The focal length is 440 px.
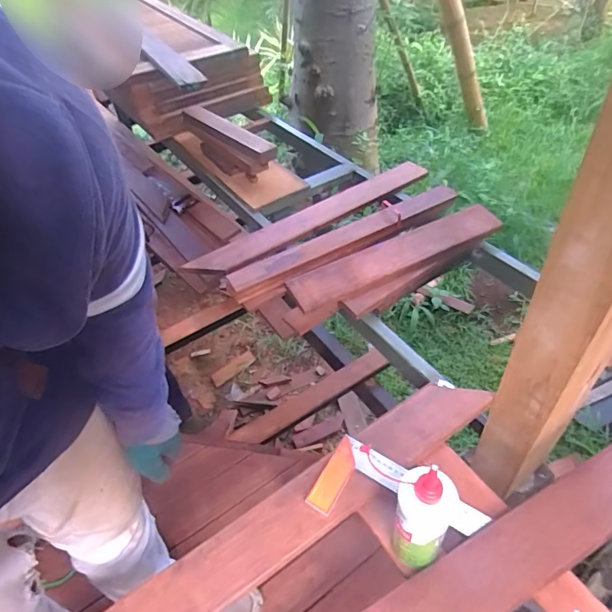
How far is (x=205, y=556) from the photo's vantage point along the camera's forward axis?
0.613 meters

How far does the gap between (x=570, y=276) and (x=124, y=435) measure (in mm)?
582

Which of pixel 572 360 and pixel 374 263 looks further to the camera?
pixel 374 263

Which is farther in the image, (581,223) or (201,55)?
(201,55)

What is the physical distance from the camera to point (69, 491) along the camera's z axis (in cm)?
56.6

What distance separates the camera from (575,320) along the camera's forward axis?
0.521m

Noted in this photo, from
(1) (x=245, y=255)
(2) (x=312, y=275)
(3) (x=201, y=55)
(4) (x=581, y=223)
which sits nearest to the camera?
(4) (x=581, y=223)

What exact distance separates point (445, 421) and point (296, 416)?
57.2cm

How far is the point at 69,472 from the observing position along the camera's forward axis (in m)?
0.554

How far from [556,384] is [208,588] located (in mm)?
542

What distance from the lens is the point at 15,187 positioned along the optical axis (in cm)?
19.1

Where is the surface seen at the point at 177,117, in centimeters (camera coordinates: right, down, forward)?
(-41.2, -60.9, 143.3)

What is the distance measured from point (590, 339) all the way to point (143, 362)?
52.9 centimetres

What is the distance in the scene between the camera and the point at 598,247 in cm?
46.4

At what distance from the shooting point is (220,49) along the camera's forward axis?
1516 mm

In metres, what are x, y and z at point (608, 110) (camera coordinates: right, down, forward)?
(0.265, -0.171, 0.383)

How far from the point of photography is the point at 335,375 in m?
1.291

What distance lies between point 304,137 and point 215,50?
45.4cm

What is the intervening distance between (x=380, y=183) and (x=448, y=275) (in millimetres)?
1242

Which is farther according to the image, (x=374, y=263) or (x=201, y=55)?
(x=201, y=55)

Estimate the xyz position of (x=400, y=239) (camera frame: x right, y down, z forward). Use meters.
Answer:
(0.207, -0.146, 0.963)

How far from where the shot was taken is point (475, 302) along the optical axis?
2.229m

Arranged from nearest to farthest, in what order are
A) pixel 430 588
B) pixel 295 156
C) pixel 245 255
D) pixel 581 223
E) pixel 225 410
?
pixel 581 223 → pixel 430 588 → pixel 245 255 → pixel 225 410 → pixel 295 156
